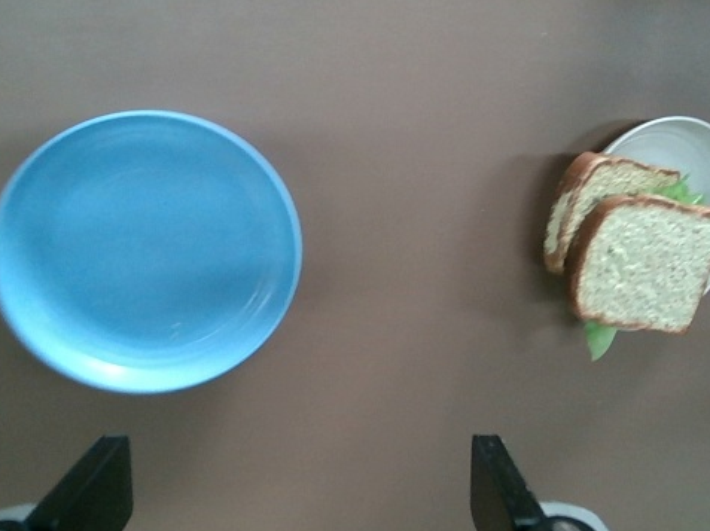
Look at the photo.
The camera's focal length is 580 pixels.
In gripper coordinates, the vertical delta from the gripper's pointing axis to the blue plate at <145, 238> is 3.5 cm up.
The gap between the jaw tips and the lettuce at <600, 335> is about 41.6 cm.
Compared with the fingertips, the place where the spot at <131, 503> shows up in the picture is lower.
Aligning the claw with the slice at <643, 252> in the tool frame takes 24.8 cm to the right and 1.9 cm up.
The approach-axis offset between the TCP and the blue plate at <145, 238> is 24.2 cm.
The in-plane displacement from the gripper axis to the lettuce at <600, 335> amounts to 23.8 cm to the right and 6.1 cm down.
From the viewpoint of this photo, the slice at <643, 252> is 45.0 cm away.
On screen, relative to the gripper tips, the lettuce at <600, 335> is higher.
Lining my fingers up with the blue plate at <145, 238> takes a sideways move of 12.6 cm to the left.
